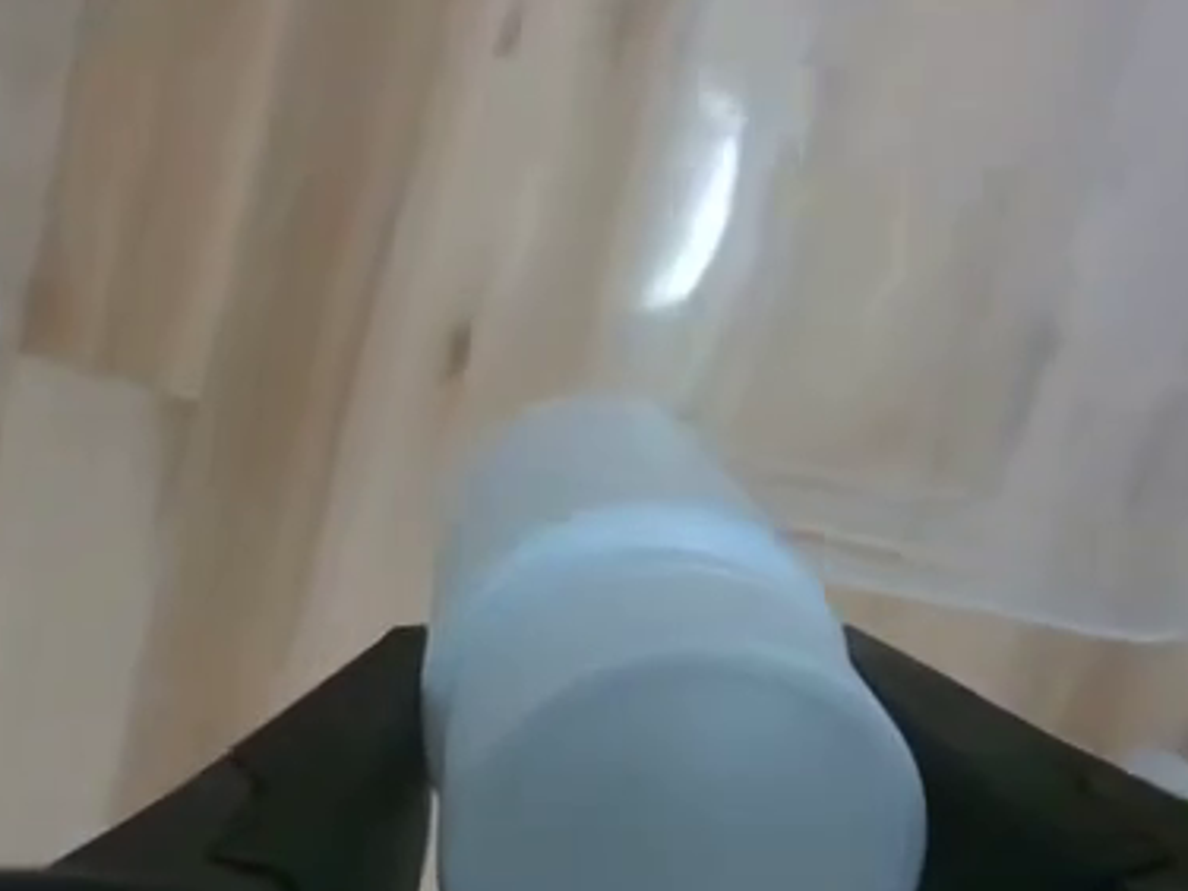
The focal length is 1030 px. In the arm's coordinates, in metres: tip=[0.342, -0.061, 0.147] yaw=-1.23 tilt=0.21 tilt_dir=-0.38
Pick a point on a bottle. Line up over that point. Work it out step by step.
Bottle: pixel (665, 753)
Going straight down, the gripper lands at: (623, 663)
Offset right in the image ≈ -0.006 m (measured parallel to the ground, though from here the point appears right of the landing spot)
Offset up in the image ≈ 0.007 m (measured parallel to the ground, though from here the point appears below the landing spot)
Image right, in the arm's axes = (cos(yaw), sin(yaw)) = (cos(-1.23), sin(-1.23)) = (0.334, -0.942)
Image up, in the arm's axes = (-sin(yaw), cos(yaw)) = (0.942, 0.334)
Move = offset right × image right + offset up × image up = -0.006 × (0.334, -0.942) + 0.007 × (0.942, 0.334) = (0.005, 0.008) m
Goal = tip + move = (0.342, -0.061) + (0.005, 0.008) = (0.347, -0.053) m
Distance to move = √(0.005² + 0.008²) = 0.009 m
Lined up before moving (within 0.02 m)? 0.009 < 0.02, so yes
